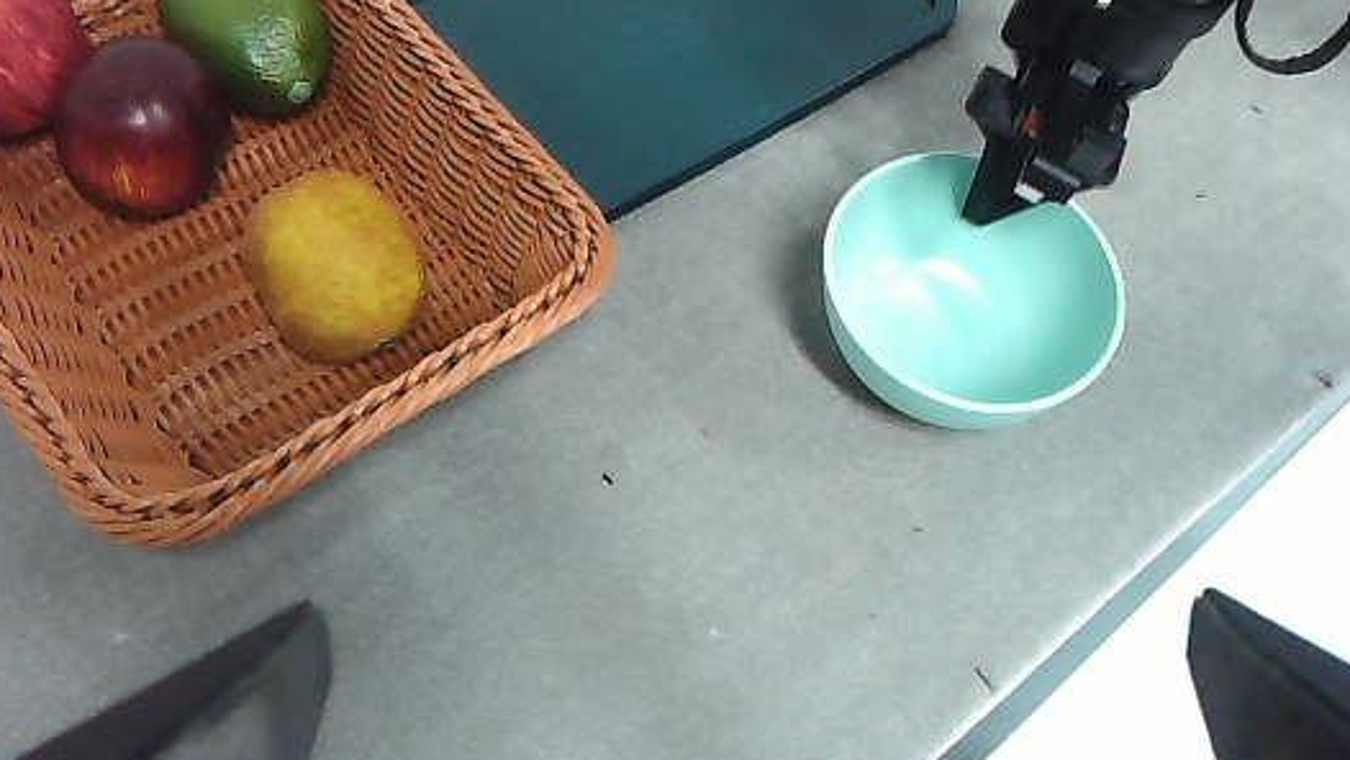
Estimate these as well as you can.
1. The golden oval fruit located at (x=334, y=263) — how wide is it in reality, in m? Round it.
0.06 m
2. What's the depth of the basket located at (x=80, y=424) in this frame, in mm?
370 mm
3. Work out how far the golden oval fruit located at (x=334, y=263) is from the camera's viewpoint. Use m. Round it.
0.41 m
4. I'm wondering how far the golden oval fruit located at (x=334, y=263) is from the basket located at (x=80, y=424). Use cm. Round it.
9 cm
